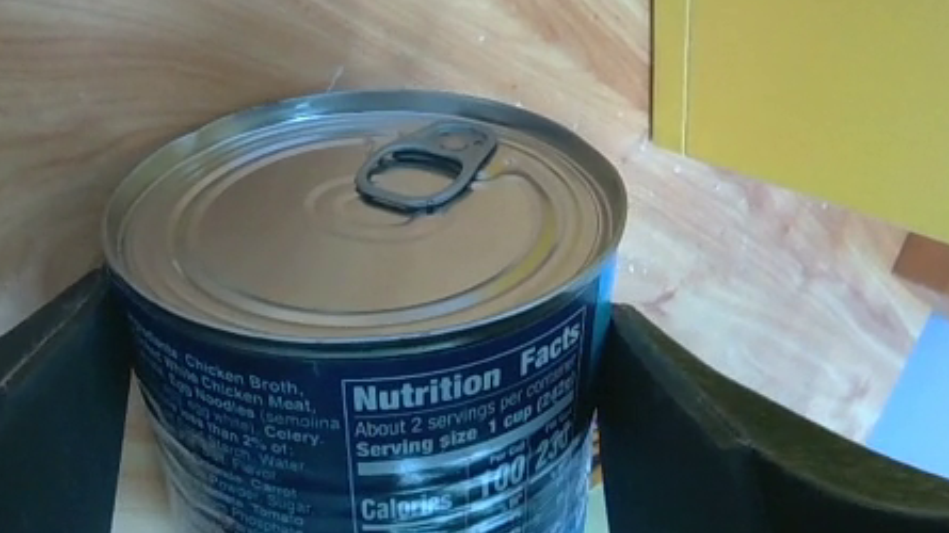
What's the spacing between the jaw tips and the labelled tin near (365, 280)? Answer in a sentence.
The labelled tin near (365, 280) is located 0.032 meters from the end effector's fingertips.
